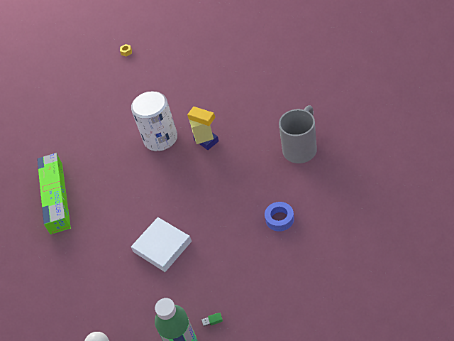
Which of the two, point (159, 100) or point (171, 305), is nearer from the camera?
point (171, 305)

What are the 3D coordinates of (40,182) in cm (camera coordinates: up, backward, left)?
(-2.4, -138.5, 37.6)

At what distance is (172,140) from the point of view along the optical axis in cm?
143.0

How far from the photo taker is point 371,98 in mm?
1441

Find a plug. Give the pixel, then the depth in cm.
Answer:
[212, 320], 117.0 cm

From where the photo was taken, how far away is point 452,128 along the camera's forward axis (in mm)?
1359

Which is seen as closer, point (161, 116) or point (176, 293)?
point (176, 293)

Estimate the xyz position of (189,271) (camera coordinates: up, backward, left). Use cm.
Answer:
(-18.4, -124.7, 6.9)

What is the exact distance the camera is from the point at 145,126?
1375mm

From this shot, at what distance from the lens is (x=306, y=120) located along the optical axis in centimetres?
135.3

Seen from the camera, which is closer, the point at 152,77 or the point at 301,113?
the point at 301,113

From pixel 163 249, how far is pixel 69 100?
50.4 centimetres

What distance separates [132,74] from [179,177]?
0.342 meters

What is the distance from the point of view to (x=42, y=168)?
1407 millimetres

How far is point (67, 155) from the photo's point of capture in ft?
4.823

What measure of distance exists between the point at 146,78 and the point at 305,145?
456 millimetres

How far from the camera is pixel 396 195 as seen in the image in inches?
50.44

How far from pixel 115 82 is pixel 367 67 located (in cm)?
57.3
